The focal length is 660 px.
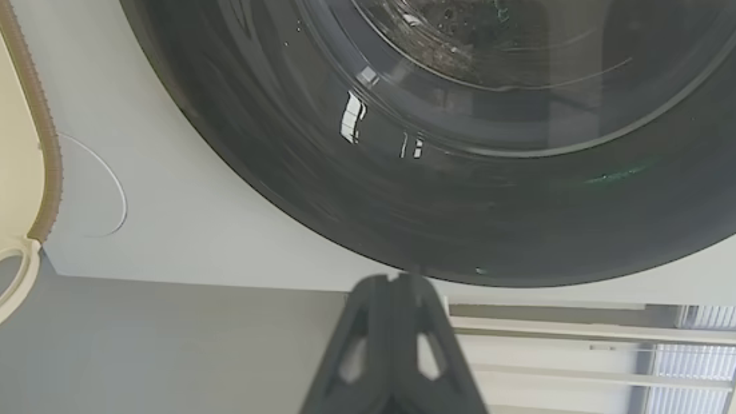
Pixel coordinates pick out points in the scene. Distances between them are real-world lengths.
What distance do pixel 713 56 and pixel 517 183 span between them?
147 millimetres

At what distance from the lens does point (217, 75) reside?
1.353ft

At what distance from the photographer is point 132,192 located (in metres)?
0.540

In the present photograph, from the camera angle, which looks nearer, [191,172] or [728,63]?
[728,63]

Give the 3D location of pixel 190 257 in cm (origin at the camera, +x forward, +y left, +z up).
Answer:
(56.9, 14.9, -4.3)

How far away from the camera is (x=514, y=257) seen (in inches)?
17.85

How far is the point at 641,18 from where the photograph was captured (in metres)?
0.399

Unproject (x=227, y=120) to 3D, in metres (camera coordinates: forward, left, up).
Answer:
(0.429, 0.090, 0.056)

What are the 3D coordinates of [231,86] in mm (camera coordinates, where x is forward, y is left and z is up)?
(417, 85, 76)

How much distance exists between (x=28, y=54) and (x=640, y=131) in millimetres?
404

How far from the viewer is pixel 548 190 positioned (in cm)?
44.1

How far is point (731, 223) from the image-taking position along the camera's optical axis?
0.395m

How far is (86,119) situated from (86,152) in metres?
0.032

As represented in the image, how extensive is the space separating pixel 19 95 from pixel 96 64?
5.4cm

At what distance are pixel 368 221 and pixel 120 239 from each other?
238 mm

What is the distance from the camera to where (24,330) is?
2.048ft

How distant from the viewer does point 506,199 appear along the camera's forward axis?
449 mm

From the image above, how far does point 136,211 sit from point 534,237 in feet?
1.057

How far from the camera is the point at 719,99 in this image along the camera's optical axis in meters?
0.370
